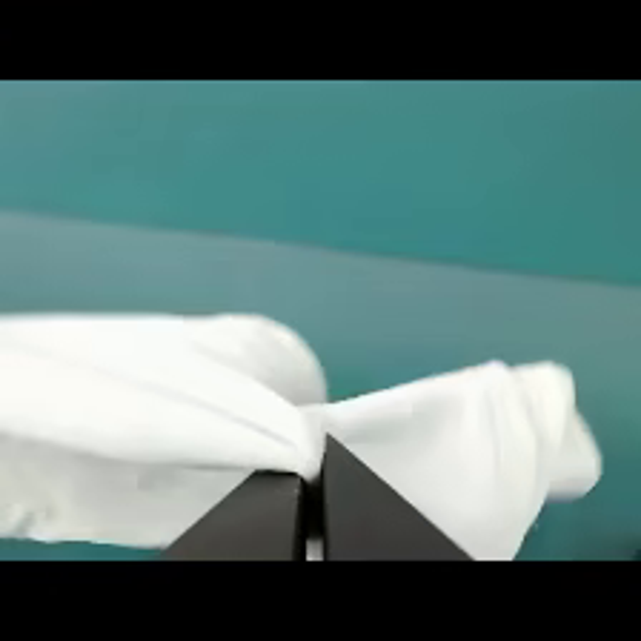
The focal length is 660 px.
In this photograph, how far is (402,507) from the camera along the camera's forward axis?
0.122m

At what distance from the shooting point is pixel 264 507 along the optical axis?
122 millimetres

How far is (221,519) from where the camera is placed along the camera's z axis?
117mm

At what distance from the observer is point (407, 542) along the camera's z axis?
109 millimetres

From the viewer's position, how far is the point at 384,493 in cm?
12.9

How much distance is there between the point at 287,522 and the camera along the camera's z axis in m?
0.118
